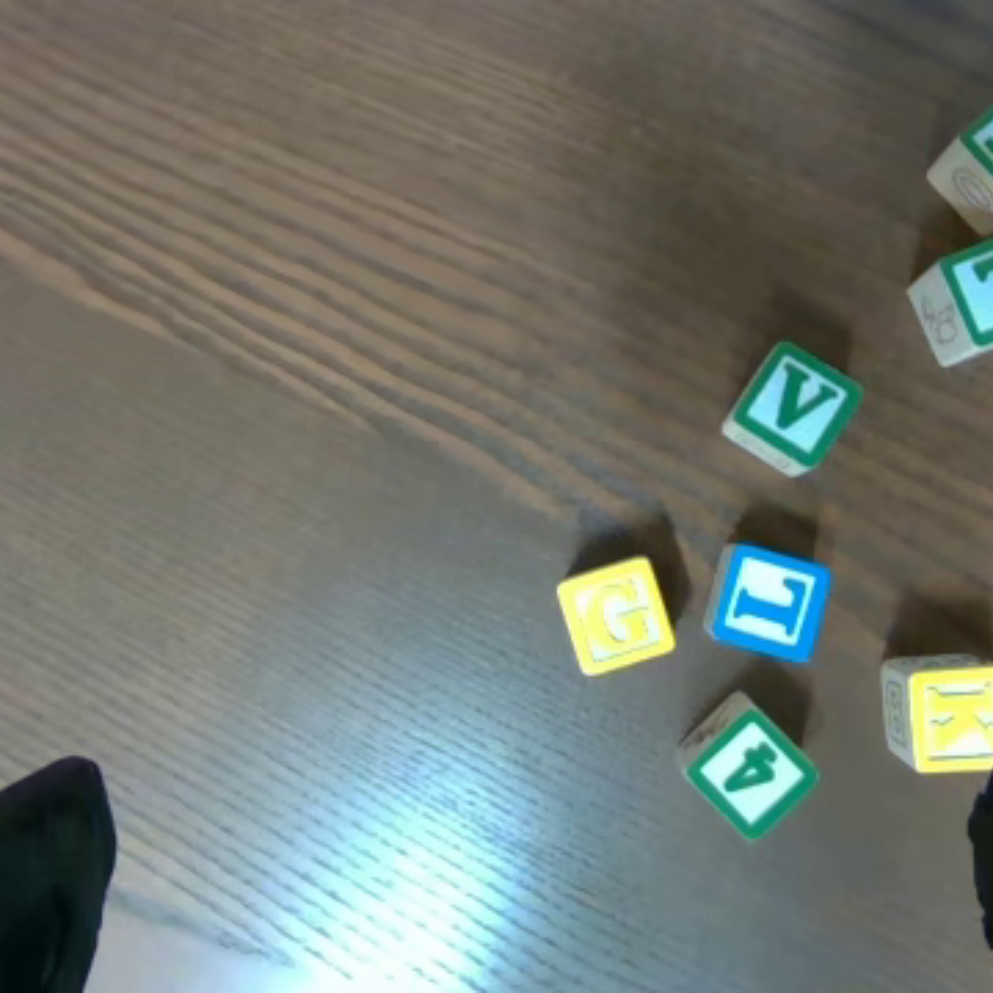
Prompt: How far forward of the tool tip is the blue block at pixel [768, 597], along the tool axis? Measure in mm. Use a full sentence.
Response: The approach-axis offset between the TCP and the blue block at pixel [768, 597] is 160 millimeters.

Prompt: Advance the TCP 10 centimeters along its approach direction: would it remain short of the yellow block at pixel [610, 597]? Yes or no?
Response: Yes.

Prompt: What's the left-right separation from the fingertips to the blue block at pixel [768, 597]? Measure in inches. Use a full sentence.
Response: For the fingers to line up with the blue block at pixel [768, 597], the hand should shift 2.8 inches right.

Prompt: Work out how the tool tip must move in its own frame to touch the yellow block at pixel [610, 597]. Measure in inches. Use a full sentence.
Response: The fingertips will meet the yellow block at pixel [610, 597] after a gripper-frame move of 1.0 inches right, 3.0 inches down and 6.4 inches forward.

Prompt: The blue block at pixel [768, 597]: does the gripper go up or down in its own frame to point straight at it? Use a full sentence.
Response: For pointing at the blue block at pixel [768, 597], the required vertical shift in the gripper's own frame is down.

